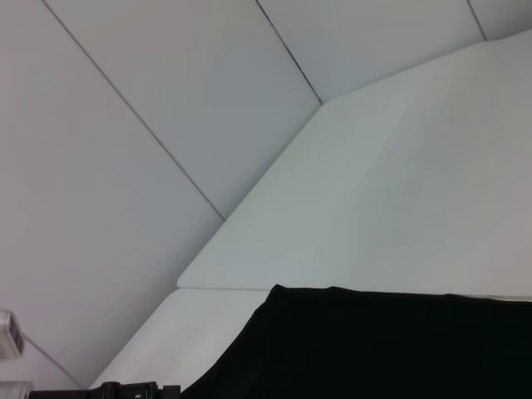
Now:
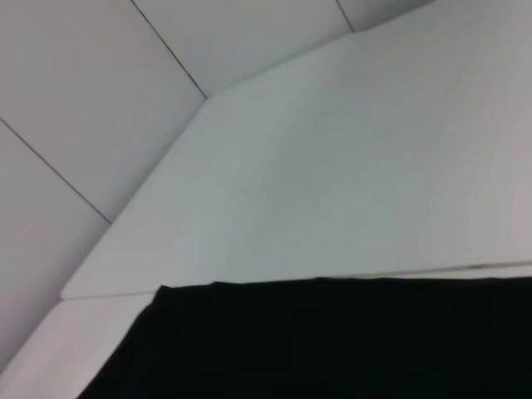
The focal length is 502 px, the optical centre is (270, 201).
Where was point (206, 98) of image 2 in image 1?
[321, 103]
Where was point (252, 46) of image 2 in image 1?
[374, 52]
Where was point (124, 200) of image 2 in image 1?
[238, 199]
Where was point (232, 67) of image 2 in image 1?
[350, 73]
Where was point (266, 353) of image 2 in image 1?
[389, 365]
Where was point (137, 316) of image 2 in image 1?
[255, 311]
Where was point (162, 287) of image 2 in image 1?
[277, 286]
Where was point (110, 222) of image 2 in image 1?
[223, 219]
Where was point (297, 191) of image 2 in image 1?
[421, 202]
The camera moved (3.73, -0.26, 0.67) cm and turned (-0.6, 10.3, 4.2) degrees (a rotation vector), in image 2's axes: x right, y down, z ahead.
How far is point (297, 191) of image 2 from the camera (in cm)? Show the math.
In image 1: (421, 202)
Lens distortion: small
Corrected for the turn = (421, 202) rotated by (0.6, -10.3, -4.2) degrees = (326, 189)
Parallax in x = 326 - 297 = 29 px
Pixels from centre = 326 - 270 = 56 px
Depth = (focal length × move right - pixels from centre × move ahead) / parallax = (502 × 3.73 - 56 × 0.67) / 29 = (1872.46 - 37.52) / 29 = 1834.94 / 29 = 63.3 cm
